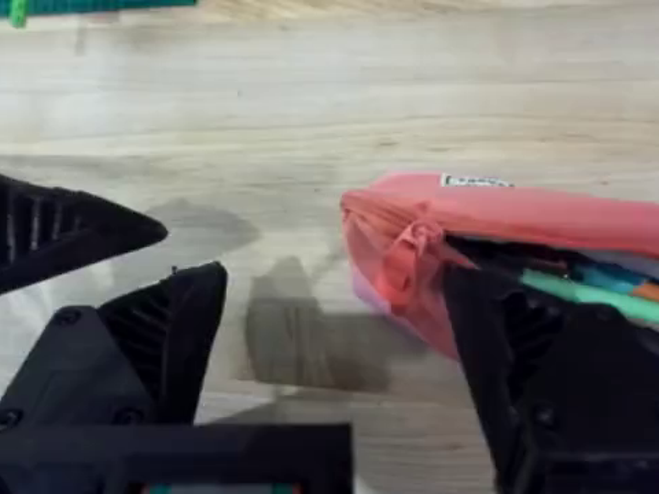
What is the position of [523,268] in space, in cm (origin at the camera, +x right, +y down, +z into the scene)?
(9.1, 1.0, 23.4)

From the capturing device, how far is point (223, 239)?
0.32 m

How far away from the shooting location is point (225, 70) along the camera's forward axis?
32.6cm

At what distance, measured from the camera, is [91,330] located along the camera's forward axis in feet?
0.45

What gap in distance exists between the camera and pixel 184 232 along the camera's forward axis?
0.32 m

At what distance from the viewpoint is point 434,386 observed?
0.28 metres

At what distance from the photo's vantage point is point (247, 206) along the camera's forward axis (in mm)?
314

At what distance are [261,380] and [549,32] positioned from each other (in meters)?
0.26

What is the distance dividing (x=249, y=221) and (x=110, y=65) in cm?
15.3

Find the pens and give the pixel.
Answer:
[629,302]

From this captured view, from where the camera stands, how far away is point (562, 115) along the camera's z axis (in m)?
0.28

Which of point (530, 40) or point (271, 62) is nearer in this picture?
point (530, 40)

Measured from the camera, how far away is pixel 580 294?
231mm

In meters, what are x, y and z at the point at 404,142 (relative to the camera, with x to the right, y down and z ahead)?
(0.044, -0.063, 0.297)

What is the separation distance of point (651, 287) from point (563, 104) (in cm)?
11.2

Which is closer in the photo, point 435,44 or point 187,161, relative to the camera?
point 435,44

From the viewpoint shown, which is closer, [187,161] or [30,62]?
[187,161]

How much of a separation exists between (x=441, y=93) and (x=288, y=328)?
0.545 ft
